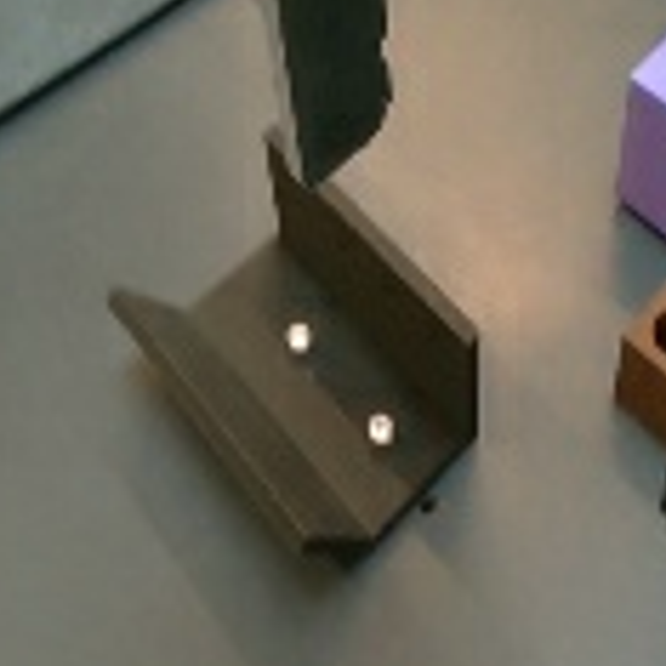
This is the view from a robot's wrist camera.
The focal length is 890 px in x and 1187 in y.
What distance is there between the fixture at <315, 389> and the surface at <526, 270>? 10.4 cm
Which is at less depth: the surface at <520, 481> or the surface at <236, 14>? the surface at <520, 481>
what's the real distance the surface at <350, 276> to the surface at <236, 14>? 18.5 cm
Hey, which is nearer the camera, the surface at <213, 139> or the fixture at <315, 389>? the fixture at <315, 389>
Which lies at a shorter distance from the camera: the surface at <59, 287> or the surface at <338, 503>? the surface at <338, 503>
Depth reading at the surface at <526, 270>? 39.3 cm
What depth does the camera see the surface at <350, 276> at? 36.8 cm
